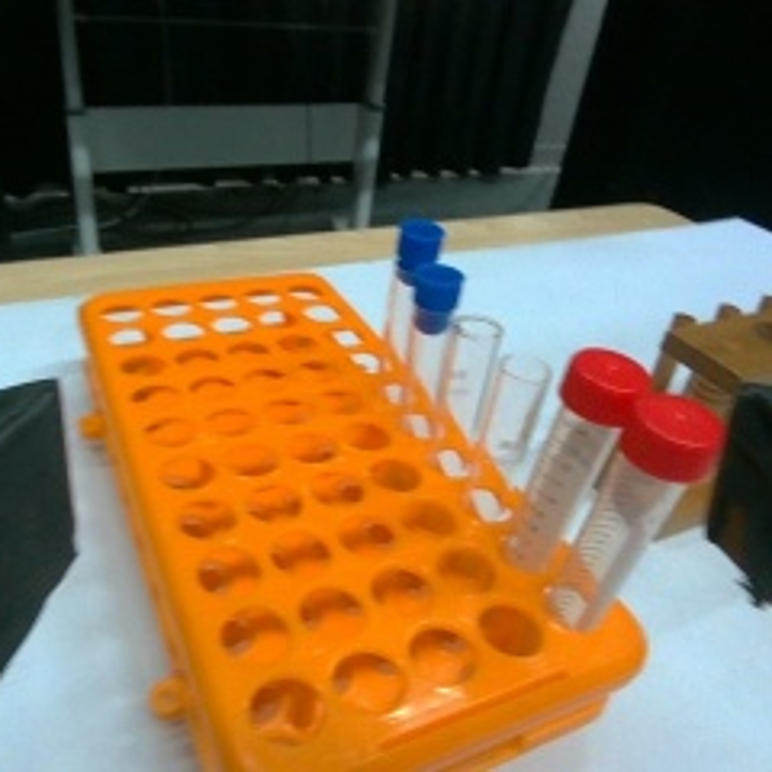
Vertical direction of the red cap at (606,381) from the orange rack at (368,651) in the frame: up
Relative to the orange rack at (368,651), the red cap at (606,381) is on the right in the image.
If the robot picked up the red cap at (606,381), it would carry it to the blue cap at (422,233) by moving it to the left in the frame.
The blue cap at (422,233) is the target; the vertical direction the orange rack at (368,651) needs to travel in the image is up.
